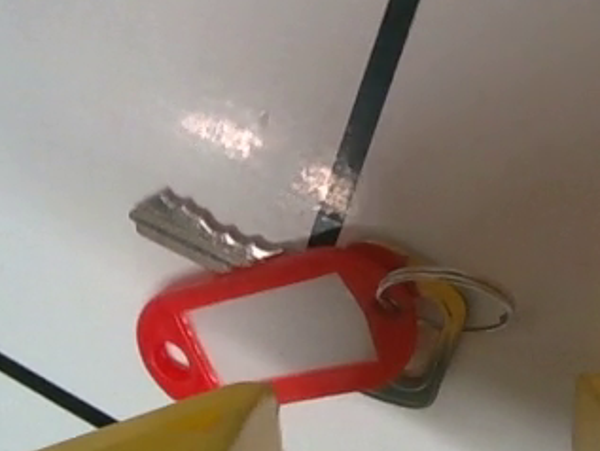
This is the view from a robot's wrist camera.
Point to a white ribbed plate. I don't see any white ribbed plate in this image.
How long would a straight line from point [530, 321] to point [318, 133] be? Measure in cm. 3.8 centimeters.
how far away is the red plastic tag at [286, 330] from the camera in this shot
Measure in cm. 11.5 centimeters.
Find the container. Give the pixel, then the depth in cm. I don't see the container anywhere in the frame.
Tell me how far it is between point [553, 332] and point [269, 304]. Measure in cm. 4.2 centimeters.
